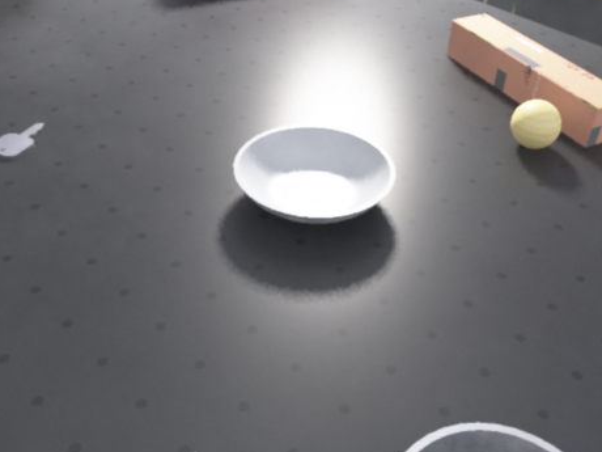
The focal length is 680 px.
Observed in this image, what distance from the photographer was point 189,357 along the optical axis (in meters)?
0.383

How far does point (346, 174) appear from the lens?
51.4 cm

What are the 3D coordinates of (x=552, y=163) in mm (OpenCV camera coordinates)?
(206, -51, 545)

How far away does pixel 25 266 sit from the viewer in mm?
434

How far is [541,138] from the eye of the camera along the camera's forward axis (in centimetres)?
53.7

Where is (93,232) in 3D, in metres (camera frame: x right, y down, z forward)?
(-0.138, 0.004, 0.461)

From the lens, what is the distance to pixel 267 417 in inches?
13.93

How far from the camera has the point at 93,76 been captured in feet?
2.061

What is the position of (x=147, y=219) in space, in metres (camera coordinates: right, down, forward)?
(-0.105, -0.005, 0.473)

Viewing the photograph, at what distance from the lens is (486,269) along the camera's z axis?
44.5 centimetres

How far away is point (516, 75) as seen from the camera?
0.612 meters

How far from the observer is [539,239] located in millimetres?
470
